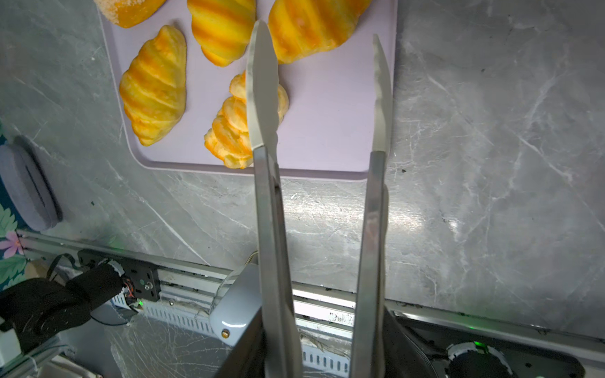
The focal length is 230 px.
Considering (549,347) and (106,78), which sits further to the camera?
(106,78)

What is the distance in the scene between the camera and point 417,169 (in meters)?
0.247

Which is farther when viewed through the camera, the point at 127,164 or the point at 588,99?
the point at 127,164

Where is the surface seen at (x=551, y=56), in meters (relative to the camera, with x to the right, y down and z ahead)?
(0.215, -0.107, 0.182)

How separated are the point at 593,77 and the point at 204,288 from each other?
0.541 metres

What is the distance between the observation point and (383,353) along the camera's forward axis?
7.3 cm

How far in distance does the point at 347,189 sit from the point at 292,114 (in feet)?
0.350

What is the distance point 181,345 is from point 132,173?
12.59 inches

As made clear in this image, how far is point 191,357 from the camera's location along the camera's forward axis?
0.483 m

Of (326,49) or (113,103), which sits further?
(113,103)

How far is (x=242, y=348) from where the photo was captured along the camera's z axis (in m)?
0.071

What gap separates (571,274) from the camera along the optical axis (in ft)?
0.716

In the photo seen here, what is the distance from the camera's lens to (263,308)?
80 mm

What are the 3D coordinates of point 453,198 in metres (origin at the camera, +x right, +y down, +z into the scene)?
(0.163, 0.010, 0.241)

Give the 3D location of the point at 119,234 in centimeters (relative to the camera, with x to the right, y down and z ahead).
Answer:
(-33.9, 7.9, 47.2)

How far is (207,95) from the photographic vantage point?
316 millimetres

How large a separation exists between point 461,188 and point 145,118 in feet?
1.237

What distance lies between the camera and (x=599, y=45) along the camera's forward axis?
0.553 feet

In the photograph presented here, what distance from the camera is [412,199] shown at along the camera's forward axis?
0.844ft

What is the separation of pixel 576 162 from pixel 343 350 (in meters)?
0.343

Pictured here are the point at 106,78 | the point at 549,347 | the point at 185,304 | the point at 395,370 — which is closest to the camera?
the point at 395,370

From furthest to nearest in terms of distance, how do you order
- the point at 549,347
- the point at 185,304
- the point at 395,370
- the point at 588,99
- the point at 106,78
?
the point at 185,304 > the point at 106,78 > the point at 549,347 > the point at 588,99 > the point at 395,370

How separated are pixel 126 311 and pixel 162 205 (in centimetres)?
26.9
